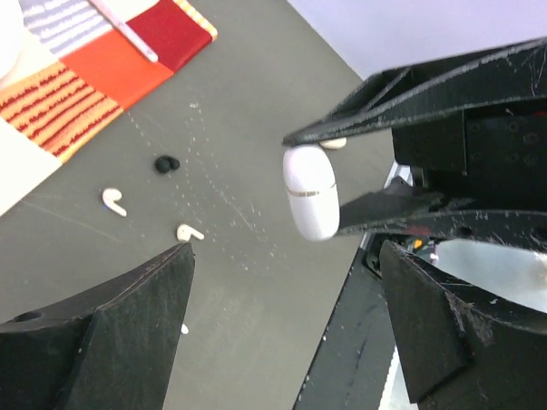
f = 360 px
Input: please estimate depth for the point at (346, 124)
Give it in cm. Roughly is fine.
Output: 17
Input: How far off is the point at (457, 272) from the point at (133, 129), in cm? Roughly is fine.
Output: 59
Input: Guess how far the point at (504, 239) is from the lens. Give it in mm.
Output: 164
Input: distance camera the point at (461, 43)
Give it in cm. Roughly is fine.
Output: 63
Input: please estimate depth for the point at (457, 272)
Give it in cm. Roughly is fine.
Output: 64
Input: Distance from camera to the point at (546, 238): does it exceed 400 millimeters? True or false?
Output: False.
